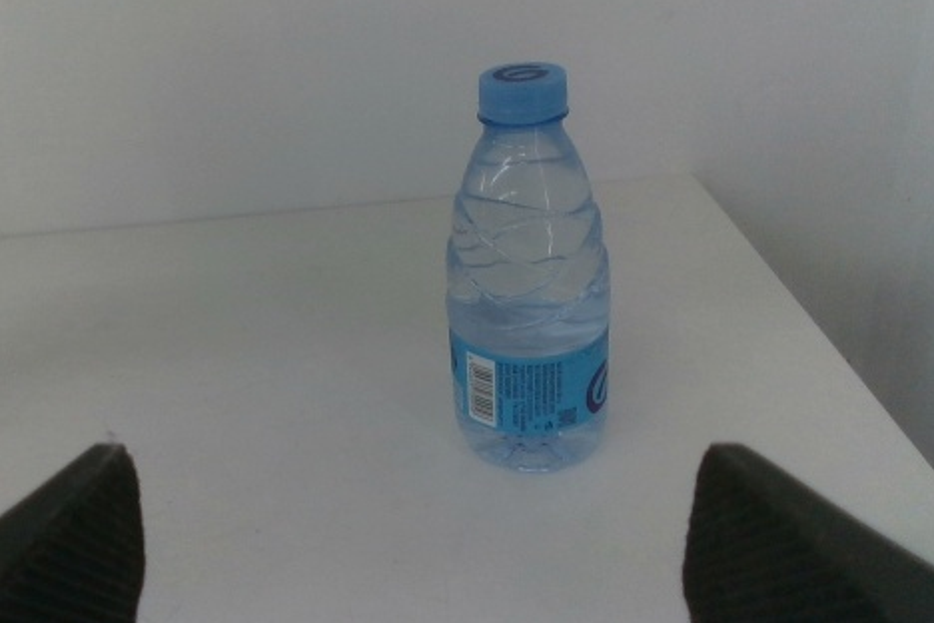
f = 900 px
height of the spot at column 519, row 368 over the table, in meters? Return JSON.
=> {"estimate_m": 0.057}
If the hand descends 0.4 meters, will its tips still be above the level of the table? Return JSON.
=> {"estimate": false}
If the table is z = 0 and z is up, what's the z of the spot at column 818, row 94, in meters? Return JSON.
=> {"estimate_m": 0.056}
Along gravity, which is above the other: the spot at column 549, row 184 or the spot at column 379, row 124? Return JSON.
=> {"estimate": "spot at column 549, row 184"}
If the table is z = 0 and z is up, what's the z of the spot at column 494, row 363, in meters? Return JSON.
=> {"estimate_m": 0.057}
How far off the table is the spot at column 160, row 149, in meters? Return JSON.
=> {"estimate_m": 0.051}
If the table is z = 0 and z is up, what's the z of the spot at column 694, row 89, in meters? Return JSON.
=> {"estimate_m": 0.066}
